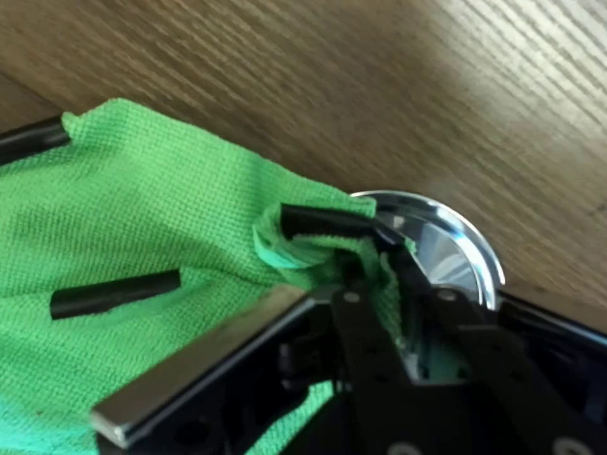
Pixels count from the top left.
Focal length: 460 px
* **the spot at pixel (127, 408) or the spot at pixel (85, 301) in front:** The spot at pixel (127, 408)
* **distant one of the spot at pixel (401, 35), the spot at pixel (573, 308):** The spot at pixel (401, 35)
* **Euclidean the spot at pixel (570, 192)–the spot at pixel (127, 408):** 15.7 centimeters
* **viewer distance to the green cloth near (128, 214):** 15.9 centimeters
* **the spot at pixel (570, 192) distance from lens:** 16.6 centimeters
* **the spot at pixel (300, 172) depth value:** 16.6 centimeters
